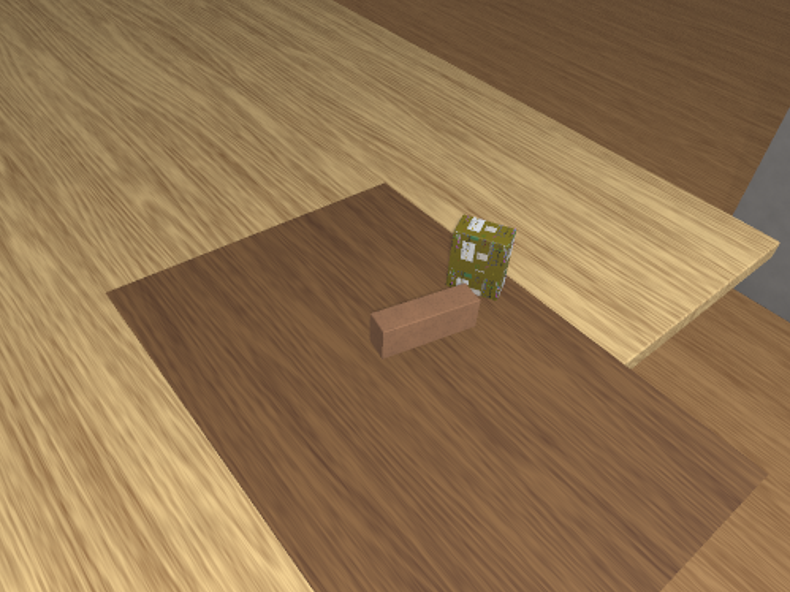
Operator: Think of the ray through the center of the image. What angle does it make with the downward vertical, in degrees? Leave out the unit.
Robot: 47
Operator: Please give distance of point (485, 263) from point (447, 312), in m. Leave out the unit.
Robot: 0.081
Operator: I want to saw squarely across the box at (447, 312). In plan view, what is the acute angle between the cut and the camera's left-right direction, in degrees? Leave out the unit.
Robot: 60
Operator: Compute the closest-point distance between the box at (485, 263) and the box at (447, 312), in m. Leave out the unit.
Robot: 0.029
